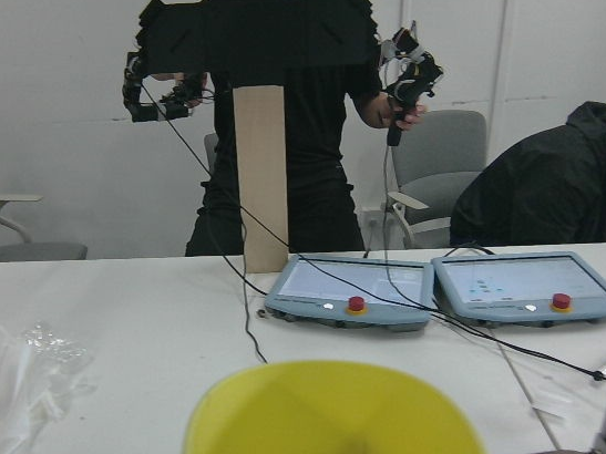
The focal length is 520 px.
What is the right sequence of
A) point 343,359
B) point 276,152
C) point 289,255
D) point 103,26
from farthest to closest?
point 103,26 > point 289,255 > point 276,152 > point 343,359

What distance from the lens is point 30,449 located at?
673 mm

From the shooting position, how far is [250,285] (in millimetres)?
1052

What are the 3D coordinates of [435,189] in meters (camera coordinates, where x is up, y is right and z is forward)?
(0.145, 0.519, 2.038)

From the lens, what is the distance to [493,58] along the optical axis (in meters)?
2.21

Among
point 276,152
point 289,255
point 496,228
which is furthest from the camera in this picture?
point 496,228

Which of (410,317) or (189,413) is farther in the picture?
(410,317)

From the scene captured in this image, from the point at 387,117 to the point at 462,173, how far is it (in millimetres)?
966

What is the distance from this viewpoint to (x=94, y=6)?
2.07 meters

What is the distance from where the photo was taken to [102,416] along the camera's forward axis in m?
0.73

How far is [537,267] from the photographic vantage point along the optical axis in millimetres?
1033

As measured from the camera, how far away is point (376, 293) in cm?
96.1

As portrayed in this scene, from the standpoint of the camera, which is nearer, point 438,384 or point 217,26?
point 438,384

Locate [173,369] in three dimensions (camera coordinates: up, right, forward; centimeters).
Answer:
(-22.9, -20.8, 82.2)

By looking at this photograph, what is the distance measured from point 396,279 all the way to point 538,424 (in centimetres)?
37.6

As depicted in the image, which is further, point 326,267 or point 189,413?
point 326,267

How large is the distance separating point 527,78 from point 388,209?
0.89m

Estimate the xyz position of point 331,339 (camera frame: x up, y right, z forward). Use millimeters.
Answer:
(-193, 49, 885)

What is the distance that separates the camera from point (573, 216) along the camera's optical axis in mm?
1369

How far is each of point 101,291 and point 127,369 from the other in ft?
0.95

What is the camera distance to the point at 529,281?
98.5 cm

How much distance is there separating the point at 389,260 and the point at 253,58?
0.48 metres

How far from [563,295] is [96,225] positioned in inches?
83.92
